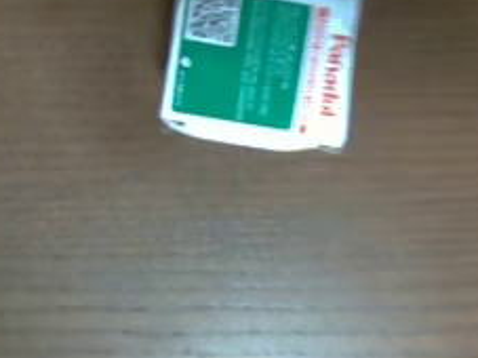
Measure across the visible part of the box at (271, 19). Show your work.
Physical size ≈ 4.9 cm
Opposite edges: (175, 8), (357, 30)
Size in pixels = √((357 − 175)² + (30 − 8)²) = 183 px
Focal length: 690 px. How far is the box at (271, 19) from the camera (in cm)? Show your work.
Distance = focal length × physical size ÷ size in pixels = 690 × 4.9 ÷ 183 = 18.5 cm
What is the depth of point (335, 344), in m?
0.236
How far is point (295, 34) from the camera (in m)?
0.183
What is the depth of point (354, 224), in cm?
22.8
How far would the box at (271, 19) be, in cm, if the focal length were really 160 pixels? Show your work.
Distance = focal length × physical size ÷ size in pixels = 160 × 4.9 ÷ 183 = 4.3 cm
